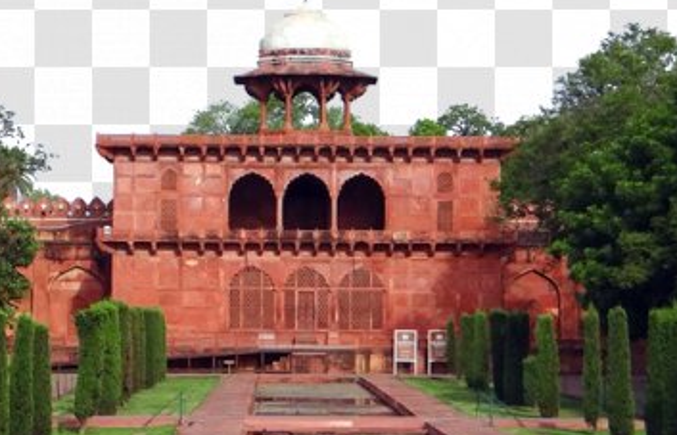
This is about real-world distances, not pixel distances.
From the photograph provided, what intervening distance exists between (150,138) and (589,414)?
92.1 feet

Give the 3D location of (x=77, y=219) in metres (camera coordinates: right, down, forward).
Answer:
(-9.41, 0.07, 57.72)

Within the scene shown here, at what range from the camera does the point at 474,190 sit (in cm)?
5586

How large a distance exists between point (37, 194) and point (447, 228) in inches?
1085

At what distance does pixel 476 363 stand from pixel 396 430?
416 inches

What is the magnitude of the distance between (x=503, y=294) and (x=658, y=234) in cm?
1948

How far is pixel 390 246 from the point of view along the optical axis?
5470 cm

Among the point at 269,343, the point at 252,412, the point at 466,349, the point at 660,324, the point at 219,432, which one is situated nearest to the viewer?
the point at 660,324

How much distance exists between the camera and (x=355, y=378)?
49.0 m

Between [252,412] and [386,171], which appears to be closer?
[252,412]

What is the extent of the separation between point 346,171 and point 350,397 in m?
14.9

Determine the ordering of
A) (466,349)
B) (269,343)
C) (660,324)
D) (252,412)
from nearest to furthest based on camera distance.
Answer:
(660,324), (252,412), (466,349), (269,343)

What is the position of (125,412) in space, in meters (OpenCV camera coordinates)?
(-4.55, 4.18, 34.33)

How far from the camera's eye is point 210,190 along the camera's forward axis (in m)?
55.3

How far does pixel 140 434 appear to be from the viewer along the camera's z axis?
94.3 feet

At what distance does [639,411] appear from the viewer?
36584 millimetres

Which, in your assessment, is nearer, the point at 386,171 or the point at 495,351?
the point at 495,351

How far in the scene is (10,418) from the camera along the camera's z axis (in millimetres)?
22868

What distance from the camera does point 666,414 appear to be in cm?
2286

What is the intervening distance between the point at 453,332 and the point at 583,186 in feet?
37.5

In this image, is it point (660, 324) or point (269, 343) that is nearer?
point (660, 324)

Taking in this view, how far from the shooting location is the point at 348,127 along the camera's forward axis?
188ft

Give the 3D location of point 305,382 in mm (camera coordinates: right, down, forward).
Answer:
(-1010, 5088, 49669)
